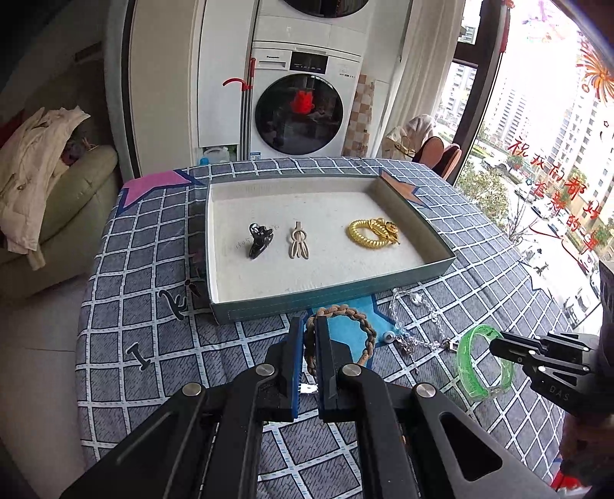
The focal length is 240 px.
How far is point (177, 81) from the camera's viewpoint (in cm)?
59.1

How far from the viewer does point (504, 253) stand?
365mm

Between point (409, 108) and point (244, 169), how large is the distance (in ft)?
3.793

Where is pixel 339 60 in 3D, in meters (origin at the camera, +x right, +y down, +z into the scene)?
(0.160, -1.067, 0.905)

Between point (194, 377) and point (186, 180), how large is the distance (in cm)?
33.7

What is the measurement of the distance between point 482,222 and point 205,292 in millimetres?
561

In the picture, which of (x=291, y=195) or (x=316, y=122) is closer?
(x=291, y=195)

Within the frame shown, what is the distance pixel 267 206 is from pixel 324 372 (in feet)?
0.949

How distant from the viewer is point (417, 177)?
0.520 metres

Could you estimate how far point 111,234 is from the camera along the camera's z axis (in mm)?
252

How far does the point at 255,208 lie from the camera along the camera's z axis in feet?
1.060

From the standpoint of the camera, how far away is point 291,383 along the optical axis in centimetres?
7.0

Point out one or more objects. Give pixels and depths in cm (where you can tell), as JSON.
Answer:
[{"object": "beige clip", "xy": [297, 246], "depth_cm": 27.8}, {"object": "gold coil tie", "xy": [374, 232]}, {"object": "tray", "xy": [291, 303], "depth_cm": 20.7}, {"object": "table", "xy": [146, 238], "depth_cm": 26.3}, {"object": "black clip", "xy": [260, 240], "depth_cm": 25.8}, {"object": "braided bracelet", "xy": [342, 334]}]

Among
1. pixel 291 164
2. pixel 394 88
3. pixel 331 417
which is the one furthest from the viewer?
pixel 394 88

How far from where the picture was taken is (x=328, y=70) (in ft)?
3.097

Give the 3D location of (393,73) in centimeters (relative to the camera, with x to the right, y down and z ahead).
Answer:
(56.3, -127.4, 114.3)

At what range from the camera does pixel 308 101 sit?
105.6 cm

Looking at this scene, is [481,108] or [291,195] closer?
[291,195]
